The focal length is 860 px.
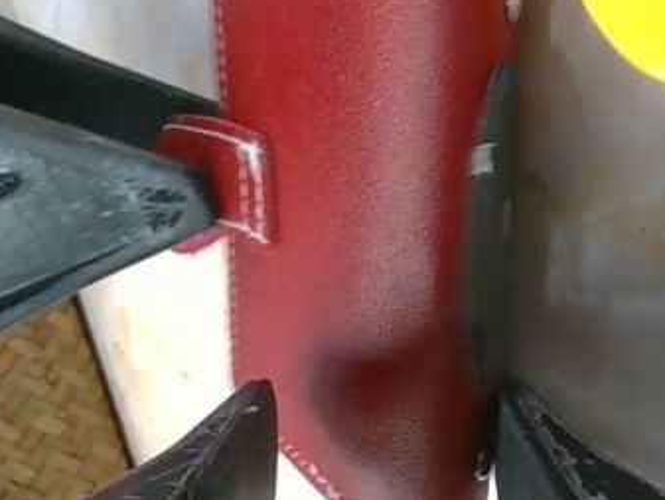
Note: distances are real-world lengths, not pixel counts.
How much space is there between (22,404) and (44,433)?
0.044 ft

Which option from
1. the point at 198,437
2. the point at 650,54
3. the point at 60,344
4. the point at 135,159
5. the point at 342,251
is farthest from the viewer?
the point at 60,344

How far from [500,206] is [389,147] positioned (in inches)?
0.75

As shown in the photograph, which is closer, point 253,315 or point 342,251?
point 342,251

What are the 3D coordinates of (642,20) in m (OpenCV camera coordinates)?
(0.028, -0.021, 0.076)

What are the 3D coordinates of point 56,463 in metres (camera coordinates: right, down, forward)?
(-0.101, 0.079, 0.322)

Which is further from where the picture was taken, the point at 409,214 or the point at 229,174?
the point at 229,174

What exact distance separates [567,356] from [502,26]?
53mm

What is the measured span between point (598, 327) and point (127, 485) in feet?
0.239

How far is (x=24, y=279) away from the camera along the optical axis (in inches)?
6.62

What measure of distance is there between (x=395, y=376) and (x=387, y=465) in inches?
0.66

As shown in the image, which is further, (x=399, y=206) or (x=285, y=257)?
(x=285, y=257)

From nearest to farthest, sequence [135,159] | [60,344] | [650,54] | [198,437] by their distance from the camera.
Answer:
[650,54] < [198,437] < [135,159] < [60,344]

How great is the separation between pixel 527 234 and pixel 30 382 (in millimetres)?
241

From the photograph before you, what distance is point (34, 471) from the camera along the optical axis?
1.043ft

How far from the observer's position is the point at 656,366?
0.399ft

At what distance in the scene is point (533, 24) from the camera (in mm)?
127

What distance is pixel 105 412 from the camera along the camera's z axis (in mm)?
335

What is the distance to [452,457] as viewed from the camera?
13.8cm

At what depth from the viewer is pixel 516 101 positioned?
0.429 feet

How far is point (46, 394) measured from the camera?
326 millimetres

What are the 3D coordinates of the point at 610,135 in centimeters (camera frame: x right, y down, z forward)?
(4.0, -1.6, 12.0)

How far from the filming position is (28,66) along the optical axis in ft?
0.630
